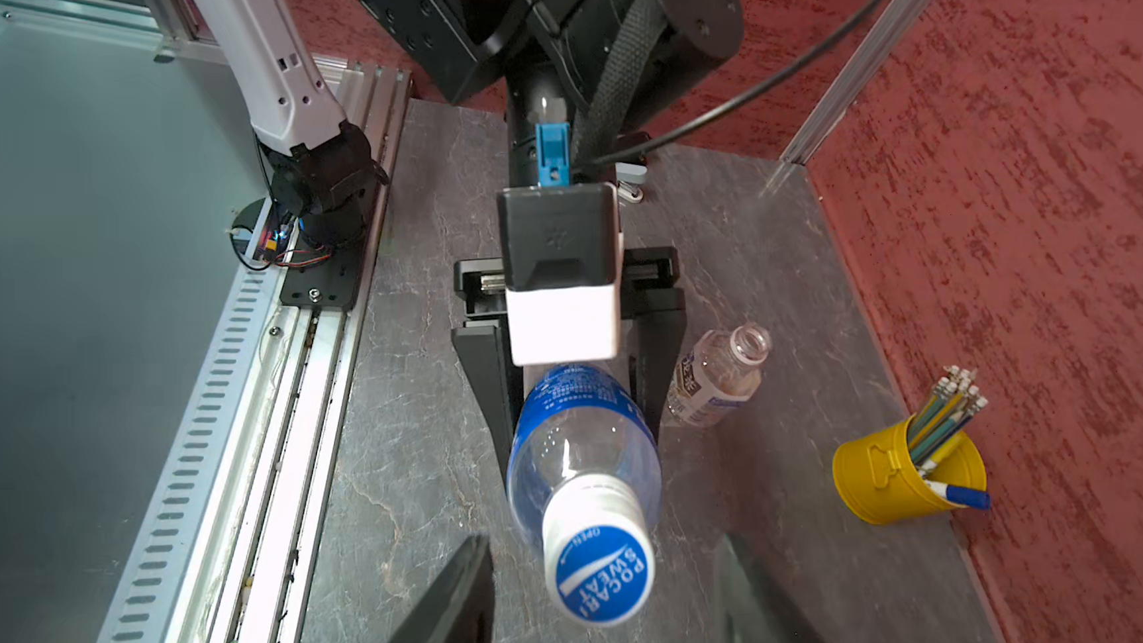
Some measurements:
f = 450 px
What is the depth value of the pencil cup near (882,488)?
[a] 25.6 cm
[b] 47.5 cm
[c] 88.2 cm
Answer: b
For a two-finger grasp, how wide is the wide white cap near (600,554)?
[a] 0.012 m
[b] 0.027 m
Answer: b
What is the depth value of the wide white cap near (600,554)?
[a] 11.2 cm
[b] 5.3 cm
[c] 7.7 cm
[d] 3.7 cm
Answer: a
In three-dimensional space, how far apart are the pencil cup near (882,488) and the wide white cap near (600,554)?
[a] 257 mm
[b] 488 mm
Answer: b
